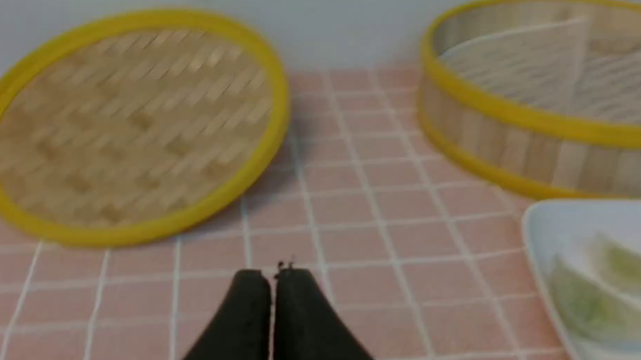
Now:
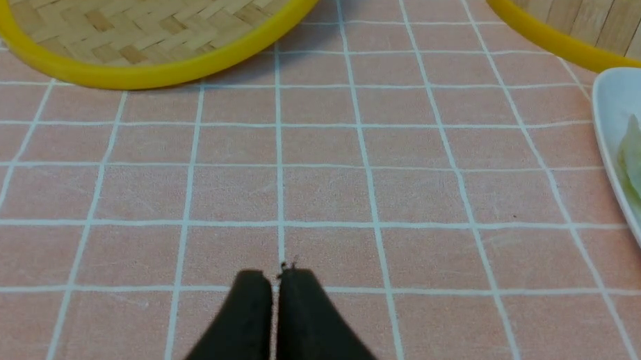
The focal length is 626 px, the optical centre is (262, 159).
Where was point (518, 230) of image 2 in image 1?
[470, 358]
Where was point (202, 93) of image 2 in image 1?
[179, 246]
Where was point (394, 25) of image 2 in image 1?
[346, 165]
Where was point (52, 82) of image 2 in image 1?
[39, 245]
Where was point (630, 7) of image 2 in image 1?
[545, 146]
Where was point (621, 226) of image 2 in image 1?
[560, 349]
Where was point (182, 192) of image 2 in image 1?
[166, 346]
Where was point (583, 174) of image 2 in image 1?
[523, 302]
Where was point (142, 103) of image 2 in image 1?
[124, 260]
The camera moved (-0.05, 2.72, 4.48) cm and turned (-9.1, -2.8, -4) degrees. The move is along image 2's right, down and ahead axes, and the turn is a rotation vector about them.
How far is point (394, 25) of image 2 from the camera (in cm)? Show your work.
Match in image 1: (346, 165)
Lens distortion: small
Corrected for the turn = (346, 165) rotated by (9.1, 2.8, 4) degrees = (381, 72)
Parallax in y = 72 - 25 = 47 px
Pixels from centre = 72 - 159 = -87 px
Depth = (focal length * move down - pixels from centre * move ahead) / parallax = (626 * 2.72 - (-87) * 4.48) / 47 = (1702.72 - (-389.76)) / 47 = 2092.48 / 47 = 44.5 cm
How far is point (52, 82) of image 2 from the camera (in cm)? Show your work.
Match in image 1: (39, 245)
Lens distortion: small
Corrected for the turn = (39, 245) rotated by (9.1, 2.8, 4) degrees = (73, 130)
Parallax in y = 130 - 82 = 48 px
Pixels from centre = 130 - 159 = -29 px
Depth = (focal length * move down - pixels from centre * move ahead) / parallax = (626 * 2.72 - (-29) * 4.48) / 48 = (1702.72 - (-129.92)) / 48 = 1832.64 / 48 = 38.2 cm
